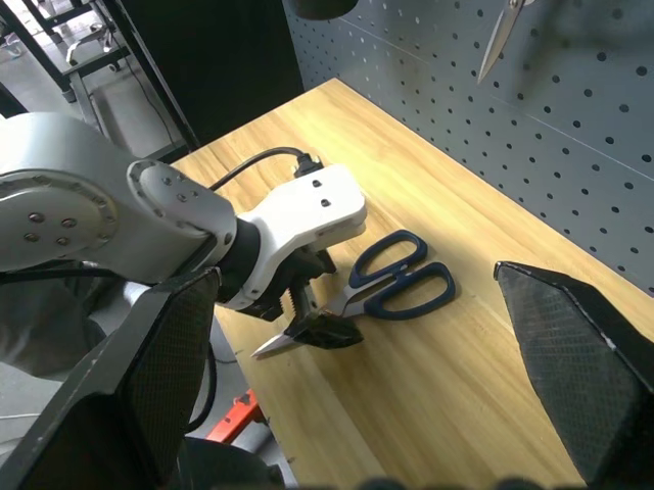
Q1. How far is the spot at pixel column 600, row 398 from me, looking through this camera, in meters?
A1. 0.066 metres

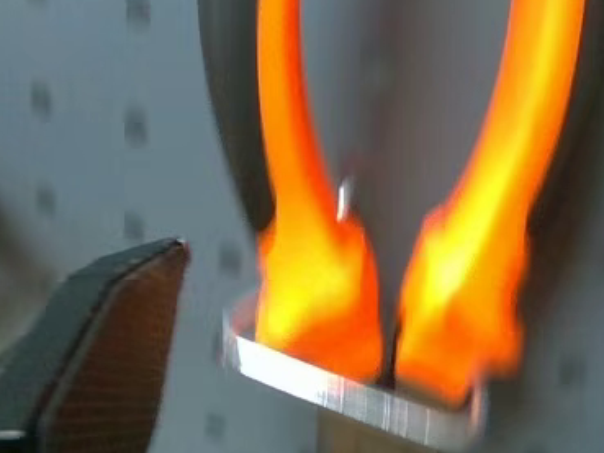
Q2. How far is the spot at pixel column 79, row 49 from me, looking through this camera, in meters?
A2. 0.129 metres

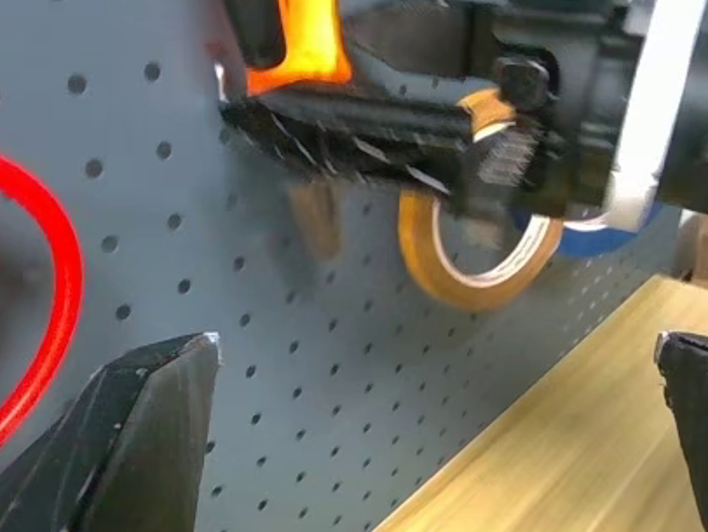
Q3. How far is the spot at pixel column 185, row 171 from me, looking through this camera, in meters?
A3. 0.229 metres

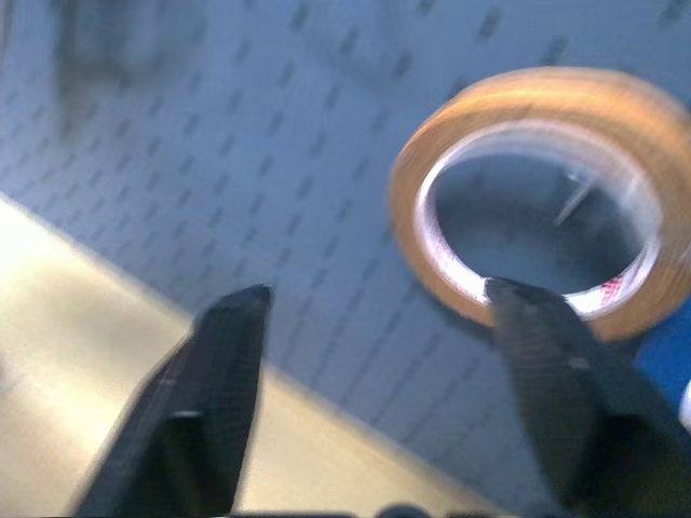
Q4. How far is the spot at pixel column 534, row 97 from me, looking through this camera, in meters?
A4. 0.132 metres

